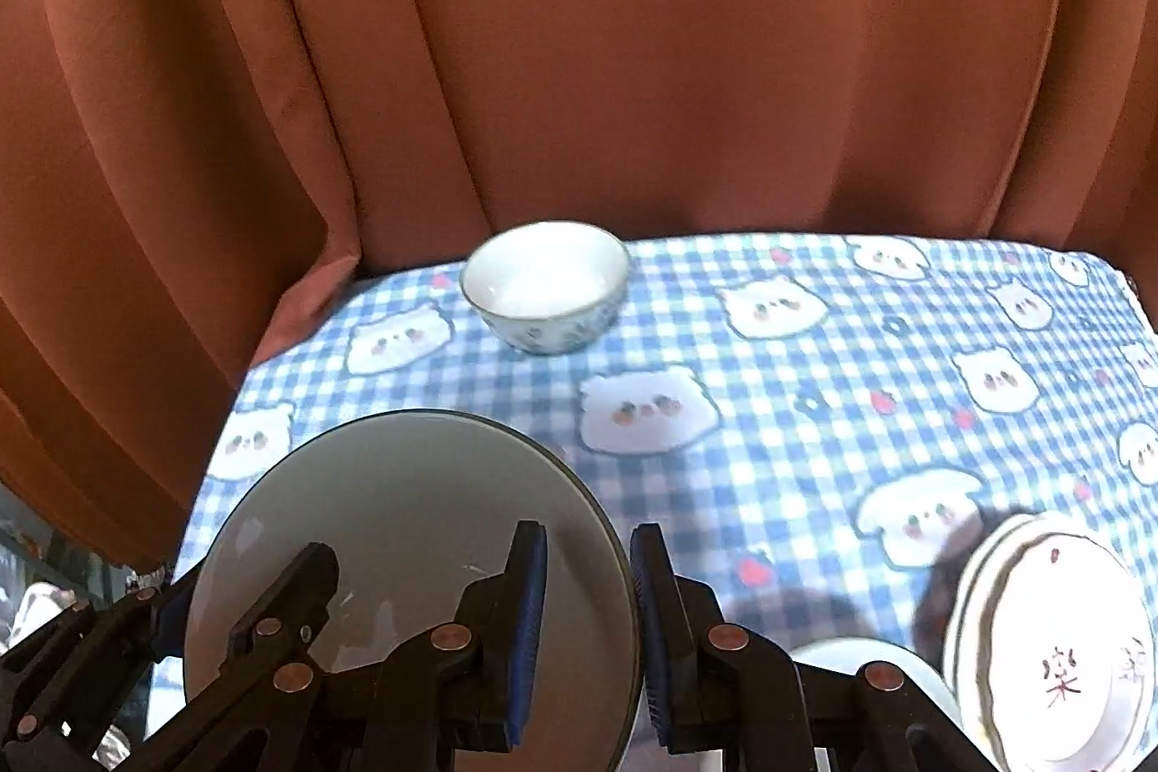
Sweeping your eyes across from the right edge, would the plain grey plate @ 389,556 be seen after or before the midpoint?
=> After
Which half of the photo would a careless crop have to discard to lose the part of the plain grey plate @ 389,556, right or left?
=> Left
